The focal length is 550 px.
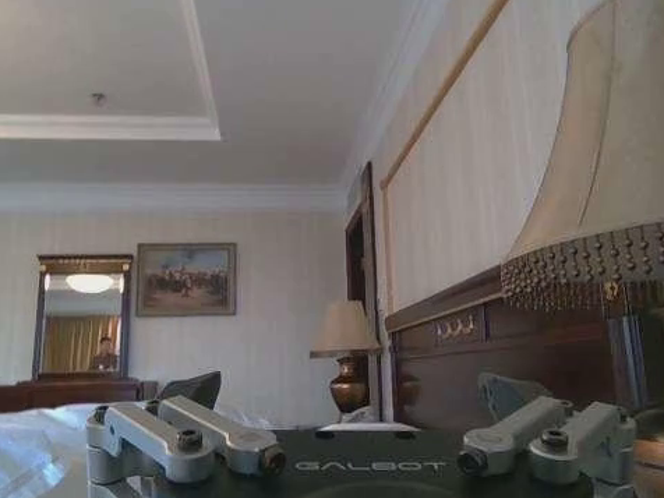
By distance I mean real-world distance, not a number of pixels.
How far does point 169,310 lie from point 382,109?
2.327 m

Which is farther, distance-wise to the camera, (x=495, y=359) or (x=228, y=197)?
(x=228, y=197)

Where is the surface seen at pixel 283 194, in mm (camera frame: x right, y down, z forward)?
(-405, -453, 4562)

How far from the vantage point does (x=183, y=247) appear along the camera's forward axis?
14.316 feet

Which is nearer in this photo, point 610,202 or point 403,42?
point 610,202

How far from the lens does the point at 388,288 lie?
2964mm

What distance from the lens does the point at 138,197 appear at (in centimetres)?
441.0

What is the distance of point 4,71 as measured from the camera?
2.937 metres

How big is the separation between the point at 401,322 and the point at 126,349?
2.548 m

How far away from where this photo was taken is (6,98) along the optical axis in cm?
321.5

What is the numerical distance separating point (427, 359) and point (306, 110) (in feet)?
5.877

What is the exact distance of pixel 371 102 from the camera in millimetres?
3194

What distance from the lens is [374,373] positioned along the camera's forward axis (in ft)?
10.830

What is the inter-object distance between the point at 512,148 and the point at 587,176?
1.024m

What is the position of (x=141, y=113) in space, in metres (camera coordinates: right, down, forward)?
(-1.225, -0.869, 3.490)

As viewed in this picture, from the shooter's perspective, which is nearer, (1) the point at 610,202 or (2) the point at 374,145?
(1) the point at 610,202

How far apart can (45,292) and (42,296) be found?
38 millimetres

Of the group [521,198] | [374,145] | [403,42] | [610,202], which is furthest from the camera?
[374,145]

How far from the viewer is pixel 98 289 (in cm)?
419.1

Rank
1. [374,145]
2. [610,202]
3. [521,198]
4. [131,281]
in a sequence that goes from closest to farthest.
1. [610,202]
2. [521,198]
3. [374,145]
4. [131,281]

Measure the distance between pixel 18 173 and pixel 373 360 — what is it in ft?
9.749

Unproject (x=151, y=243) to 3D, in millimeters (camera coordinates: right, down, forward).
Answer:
(-1448, -44, 4343)

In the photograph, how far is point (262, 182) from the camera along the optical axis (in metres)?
4.465
